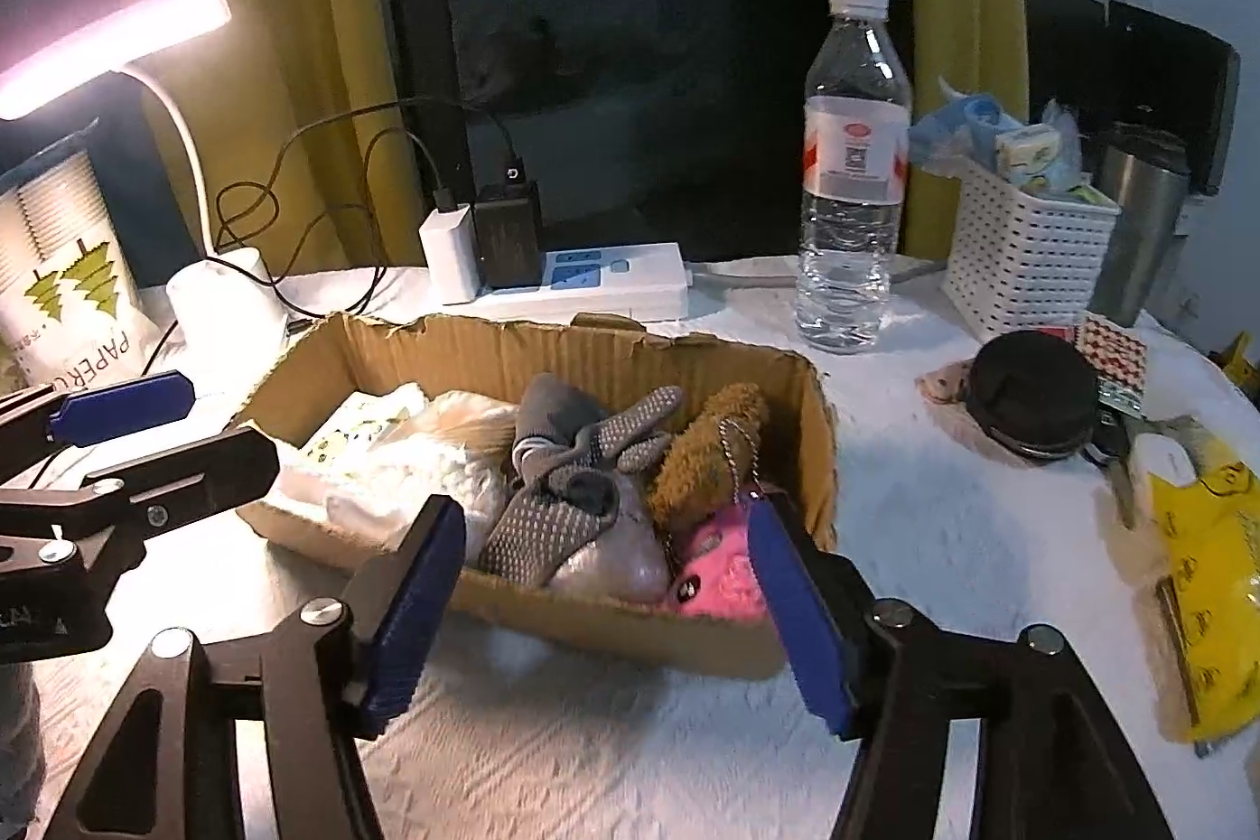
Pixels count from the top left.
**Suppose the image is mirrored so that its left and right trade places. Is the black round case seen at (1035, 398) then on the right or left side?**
left

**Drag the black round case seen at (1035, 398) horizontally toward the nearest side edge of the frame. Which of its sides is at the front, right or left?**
right

